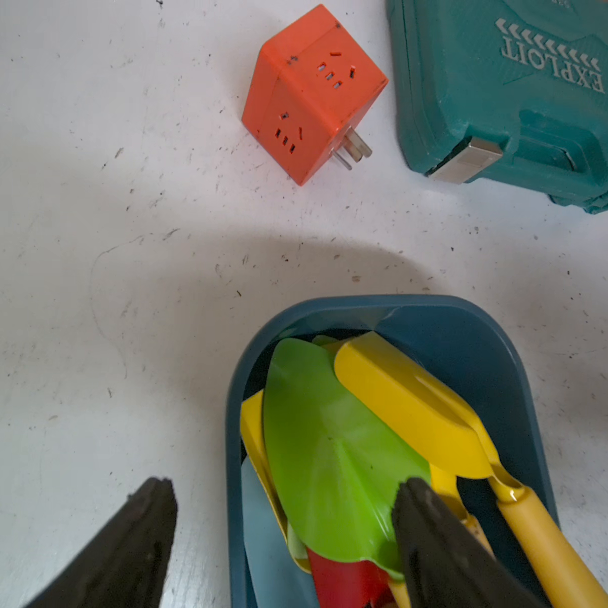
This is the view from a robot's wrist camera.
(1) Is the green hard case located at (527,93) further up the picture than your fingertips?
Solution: yes
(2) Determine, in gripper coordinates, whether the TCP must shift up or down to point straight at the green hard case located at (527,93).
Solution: up
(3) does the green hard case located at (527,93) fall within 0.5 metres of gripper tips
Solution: yes
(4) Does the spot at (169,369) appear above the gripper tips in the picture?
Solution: yes
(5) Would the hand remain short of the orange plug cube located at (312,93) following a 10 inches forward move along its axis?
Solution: no
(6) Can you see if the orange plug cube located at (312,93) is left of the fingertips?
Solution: no
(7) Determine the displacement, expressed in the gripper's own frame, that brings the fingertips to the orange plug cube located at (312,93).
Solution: 0.014 metres to the right, then 0.100 metres up, then 0.152 metres forward
